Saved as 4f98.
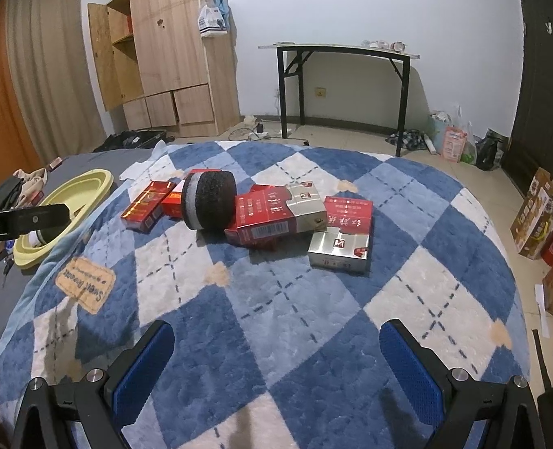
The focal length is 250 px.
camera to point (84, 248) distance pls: Approximately 321 mm.
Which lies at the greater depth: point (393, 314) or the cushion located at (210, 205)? It's the cushion located at (210, 205).
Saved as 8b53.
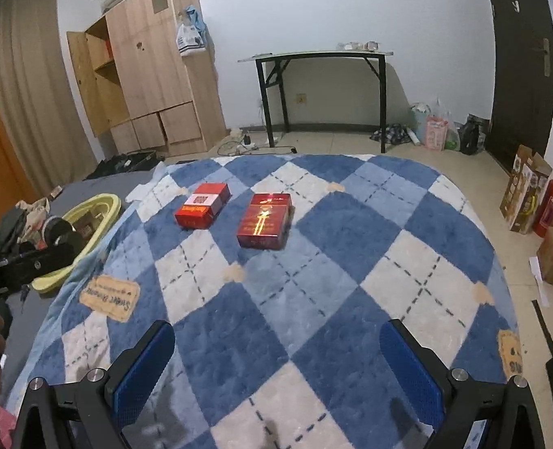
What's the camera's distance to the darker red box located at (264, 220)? The camera is 328 mm from the darker red box located at (264, 220).
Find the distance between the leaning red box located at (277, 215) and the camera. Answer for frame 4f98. I'd estimate 237 mm.
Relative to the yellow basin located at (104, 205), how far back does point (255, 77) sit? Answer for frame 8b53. Roughly 1415 mm.
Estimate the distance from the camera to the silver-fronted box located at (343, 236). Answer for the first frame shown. 238 mm or so.
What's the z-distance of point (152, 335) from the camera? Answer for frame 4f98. Roughly 84 mm from the viewpoint.
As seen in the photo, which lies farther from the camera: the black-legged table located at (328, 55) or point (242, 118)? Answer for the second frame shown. Point (242, 118).
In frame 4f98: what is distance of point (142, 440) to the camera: Depth: 122 mm.
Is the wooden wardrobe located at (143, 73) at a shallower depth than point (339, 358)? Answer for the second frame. No.
